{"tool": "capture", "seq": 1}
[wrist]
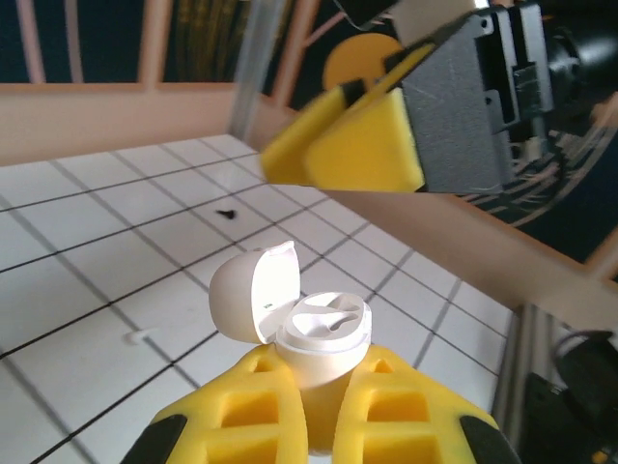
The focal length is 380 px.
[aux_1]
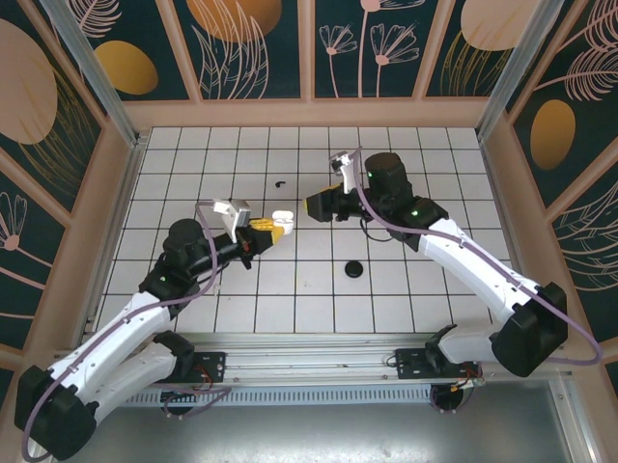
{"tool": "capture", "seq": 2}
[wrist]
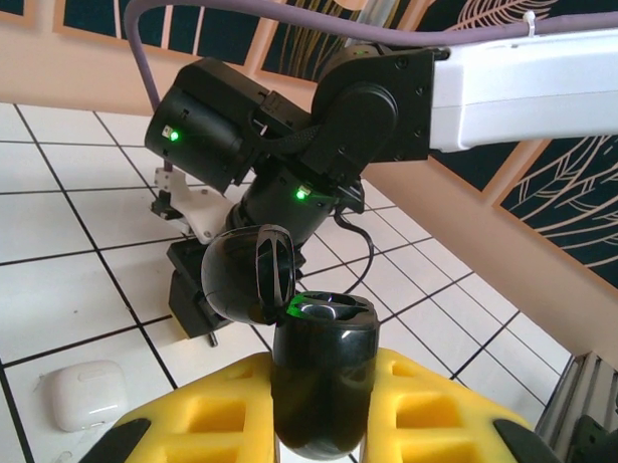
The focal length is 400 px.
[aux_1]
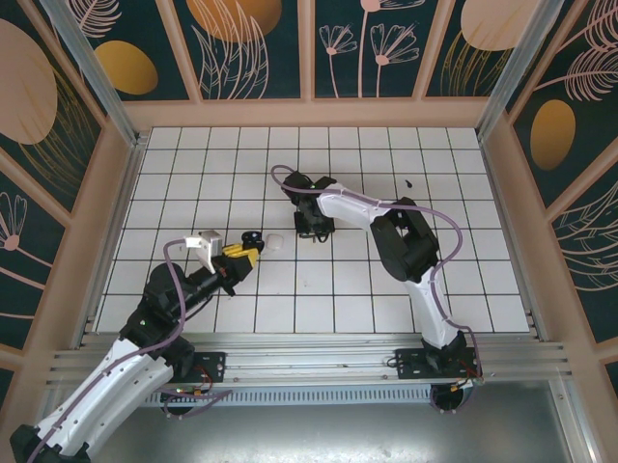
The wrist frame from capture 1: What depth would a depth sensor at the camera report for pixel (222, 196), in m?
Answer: 0.663 meters.
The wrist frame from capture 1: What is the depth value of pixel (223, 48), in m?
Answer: 0.771 meters.
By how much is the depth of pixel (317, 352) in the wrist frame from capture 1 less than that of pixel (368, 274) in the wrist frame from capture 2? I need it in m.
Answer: 0.492 meters.
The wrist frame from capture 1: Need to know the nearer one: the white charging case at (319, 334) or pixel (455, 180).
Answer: The white charging case at (319, 334).
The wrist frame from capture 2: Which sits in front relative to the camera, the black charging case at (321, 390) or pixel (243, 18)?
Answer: The black charging case at (321, 390).
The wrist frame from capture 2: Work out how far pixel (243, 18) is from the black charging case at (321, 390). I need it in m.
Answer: 0.738 meters.
